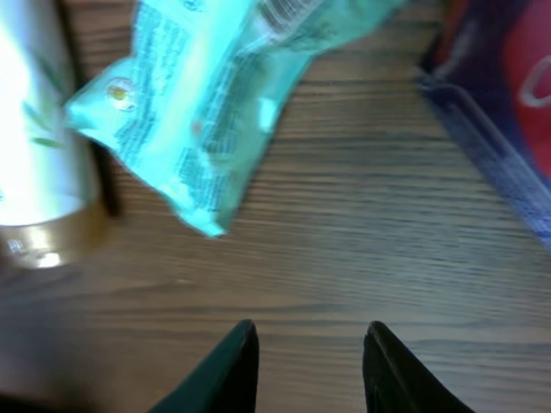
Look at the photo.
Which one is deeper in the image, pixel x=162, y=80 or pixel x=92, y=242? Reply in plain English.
Depth comparison of pixel x=92, y=242 and pixel x=162, y=80: the farther is pixel x=92, y=242.
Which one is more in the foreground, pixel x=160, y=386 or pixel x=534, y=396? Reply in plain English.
Between pixel x=160, y=386 and pixel x=534, y=396, the one more in the foreground is pixel x=534, y=396.
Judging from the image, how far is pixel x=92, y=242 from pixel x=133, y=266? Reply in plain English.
The real-world distance between pixel x=92, y=242 and pixel x=133, y=266 is approximately 4.1 centimeters.
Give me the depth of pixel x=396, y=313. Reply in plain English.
In this image, the depth of pixel x=396, y=313 is roughly 18.5 centimeters.
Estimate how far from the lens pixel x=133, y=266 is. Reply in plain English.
Along the camera's viewing axis, pixel x=133, y=266 is 24.3 centimeters out.
